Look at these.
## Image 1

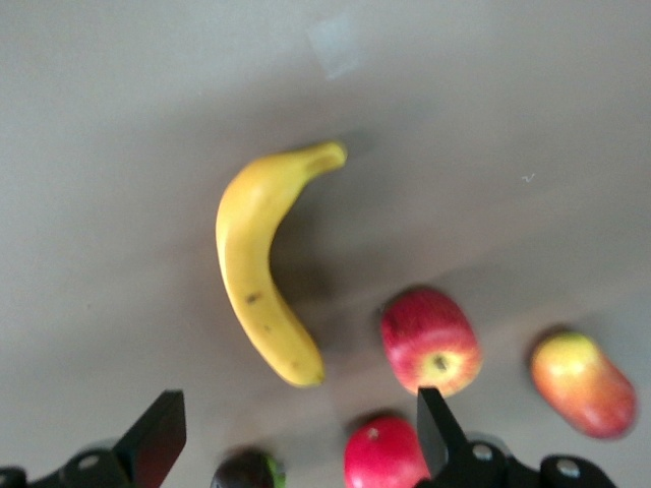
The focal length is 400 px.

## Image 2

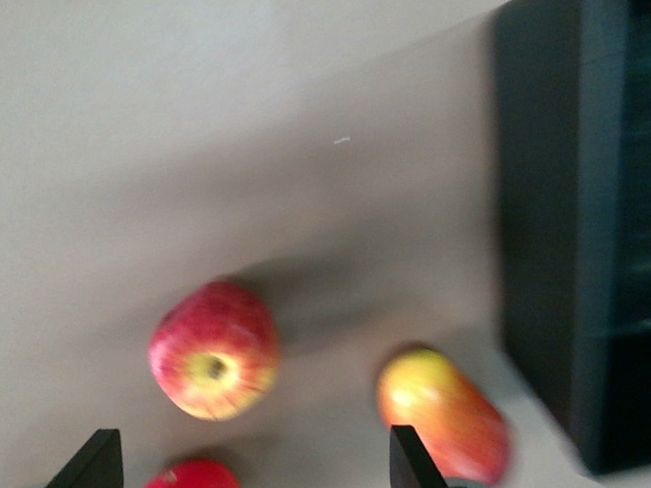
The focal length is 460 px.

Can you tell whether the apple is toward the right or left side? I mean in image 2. Left.
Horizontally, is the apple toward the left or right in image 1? Right.
